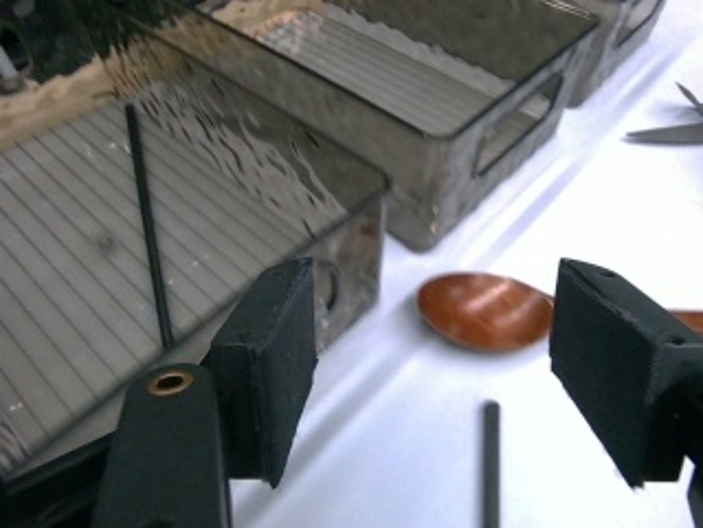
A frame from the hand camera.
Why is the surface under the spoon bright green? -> It isn't green; it's white.
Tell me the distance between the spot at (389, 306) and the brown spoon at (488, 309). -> 4.9 cm
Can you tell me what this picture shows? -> A dark two-fingered gripper is held over a white surface with a reddish-brown spoon, thin black sticks and see-through grey bins.
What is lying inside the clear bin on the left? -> A thin black stick is lying in the bin on the left.
